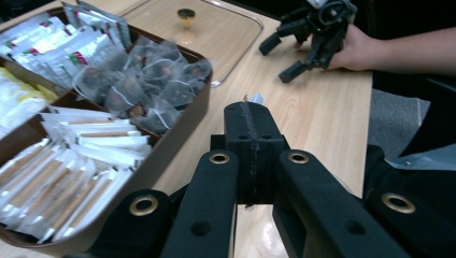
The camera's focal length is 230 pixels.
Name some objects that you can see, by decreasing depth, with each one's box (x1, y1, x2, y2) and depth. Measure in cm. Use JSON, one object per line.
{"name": "gold round knob", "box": [177, 9, 196, 29], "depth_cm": 41.1}
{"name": "brown divided box", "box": [0, 8, 212, 257], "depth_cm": 23.1}

